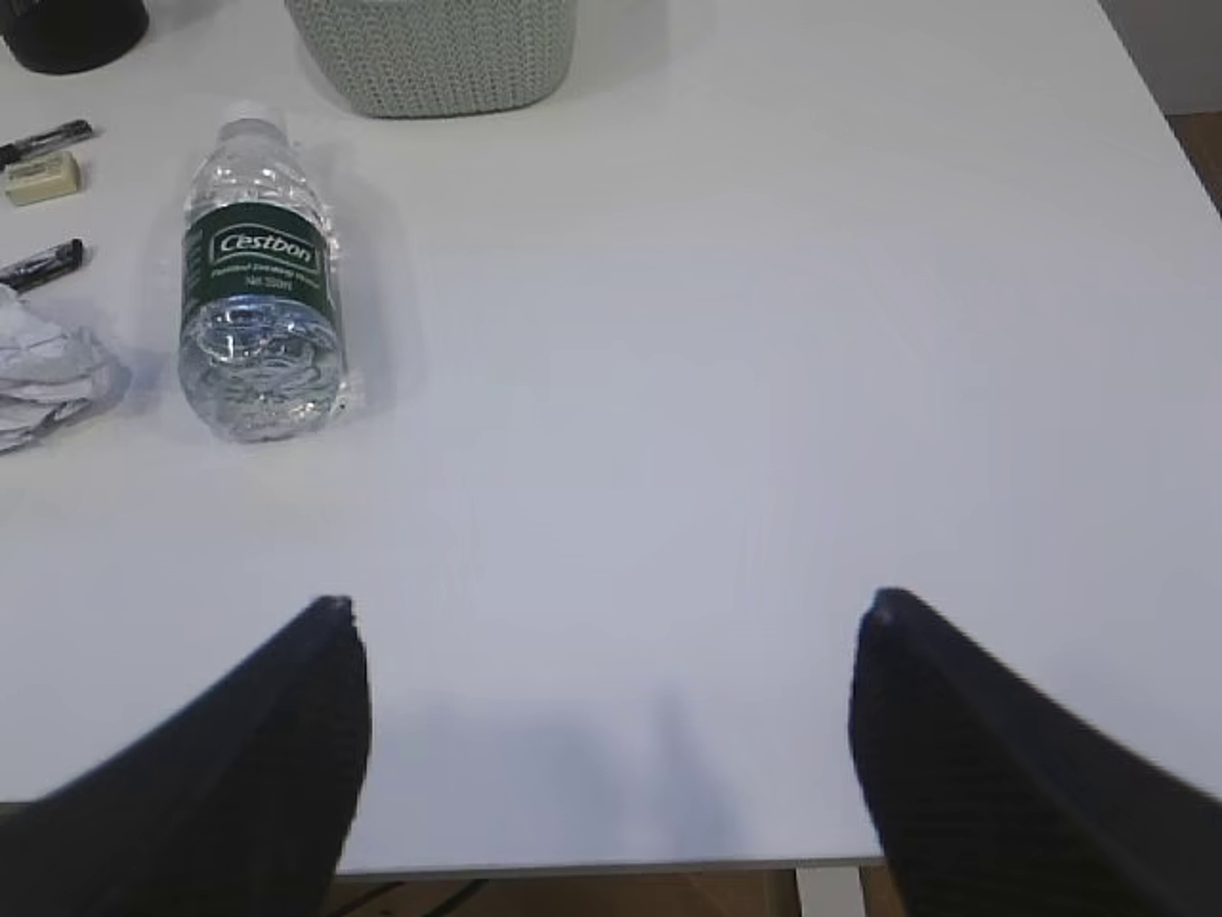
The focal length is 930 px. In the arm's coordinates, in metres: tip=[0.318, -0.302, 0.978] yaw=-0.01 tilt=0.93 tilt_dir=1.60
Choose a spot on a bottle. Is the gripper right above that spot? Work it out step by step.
Bottle: at (264, 277)
Spot straight below the gripper: (628, 815)
Offset right in the picture ≈ -0.138 m
Offset up in the picture ≈ 0.194 m
Picture right, in the arm's axes = (cos(yaw), sin(yaw)) = (cos(-0.01), sin(-0.01)) = (1.000, -0.010)
Picture up, in the arm's axes = (-sin(yaw), cos(yaw)) = (0.010, 1.000)
Move = offset right * picture right + offset up * picture up = -0.138 * (1.000, -0.010) + 0.194 * (0.010, 1.000) = (-0.136, 0.195) m
Target = tip + move = (0.318, -0.302) + (-0.136, 0.195) = (0.182, -0.107) m
Distance to move = sqrt((-0.136)^2 + 0.195^2) = 0.238 m
Lined up (within 0.02 m)? 0.238 >= 0.02, so no
